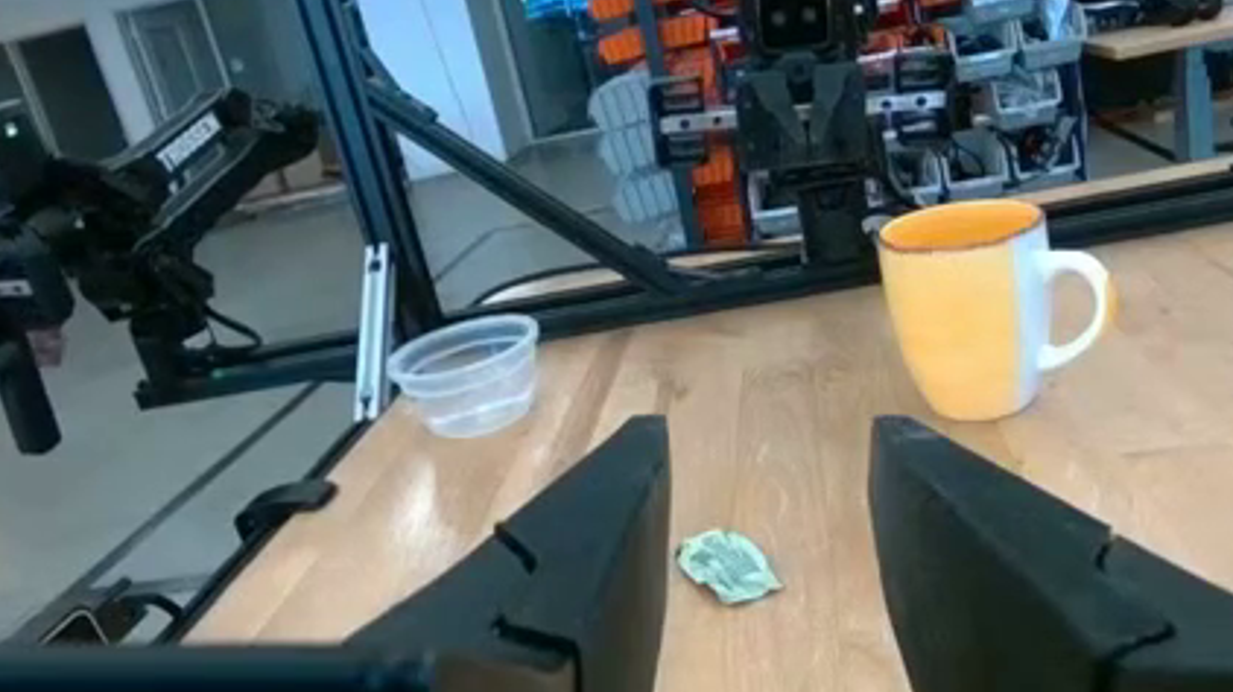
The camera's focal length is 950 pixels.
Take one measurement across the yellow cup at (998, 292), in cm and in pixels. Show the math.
Physical size ≈ 11.2 cm
Edges: (976, 203), (1027, 404)
Size in the image = √((1027 - 976)² + (404 - 203)²) = 207 px
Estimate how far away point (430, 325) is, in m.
0.81
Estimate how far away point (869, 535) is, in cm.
42.7
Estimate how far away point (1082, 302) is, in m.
0.55
